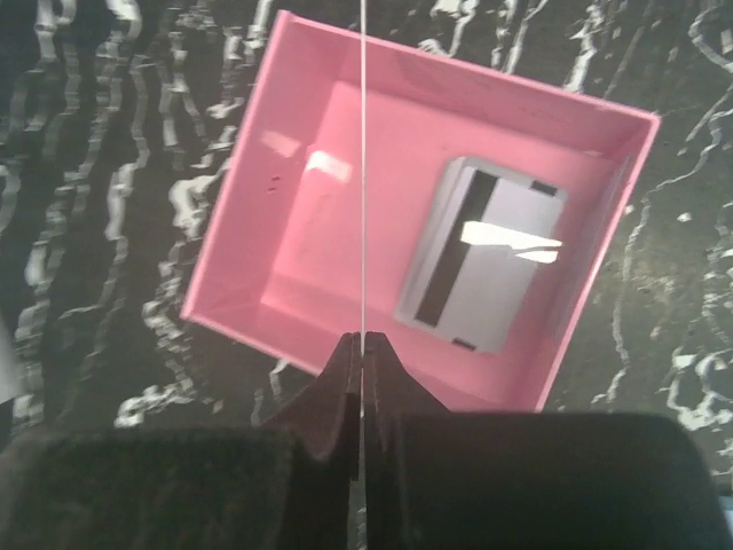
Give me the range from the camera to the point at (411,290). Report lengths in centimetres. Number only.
27.0

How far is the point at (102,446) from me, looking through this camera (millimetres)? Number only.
33

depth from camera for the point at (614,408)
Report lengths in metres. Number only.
0.262

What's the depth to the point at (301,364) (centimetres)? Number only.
22.7

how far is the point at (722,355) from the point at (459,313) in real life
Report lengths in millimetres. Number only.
135

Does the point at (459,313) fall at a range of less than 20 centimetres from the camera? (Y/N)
N

